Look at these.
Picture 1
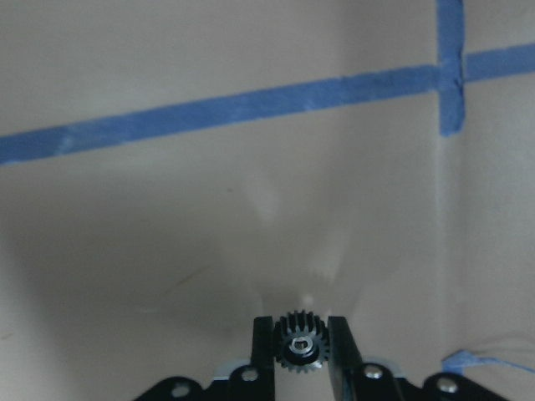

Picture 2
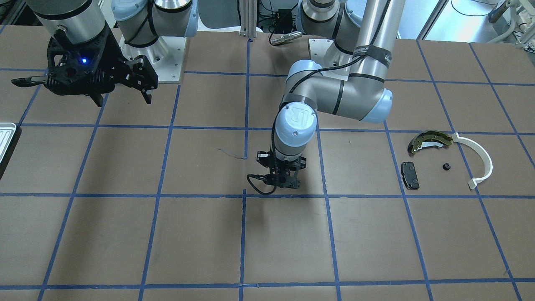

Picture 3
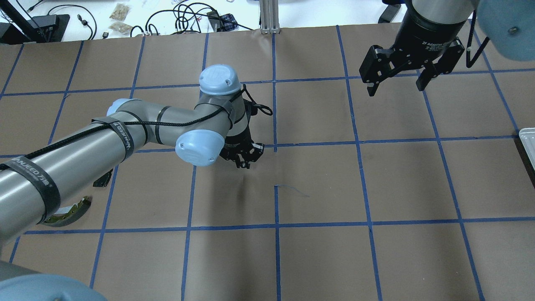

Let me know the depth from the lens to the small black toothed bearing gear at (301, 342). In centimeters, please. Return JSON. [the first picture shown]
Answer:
{"value_cm": 15.1}
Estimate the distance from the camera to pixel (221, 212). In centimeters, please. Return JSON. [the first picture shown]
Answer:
{"value_cm": 15.1}
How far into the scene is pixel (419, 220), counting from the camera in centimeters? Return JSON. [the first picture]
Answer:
{"value_cm": 15.8}
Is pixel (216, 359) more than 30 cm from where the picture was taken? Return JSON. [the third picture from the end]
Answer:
{"value": false}
